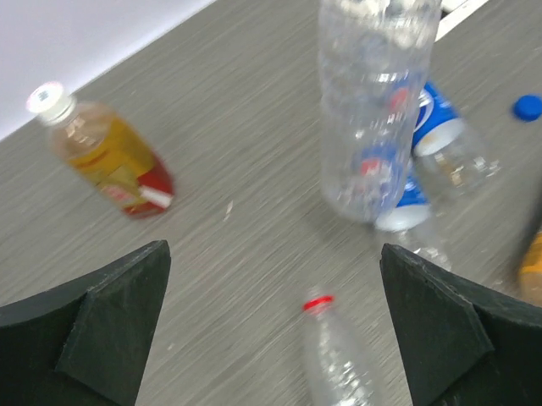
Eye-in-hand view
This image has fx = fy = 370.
Give the straight-line distance between the blue cap and the tool tip. Give it in centimetres.
About 41.0 centimeters.

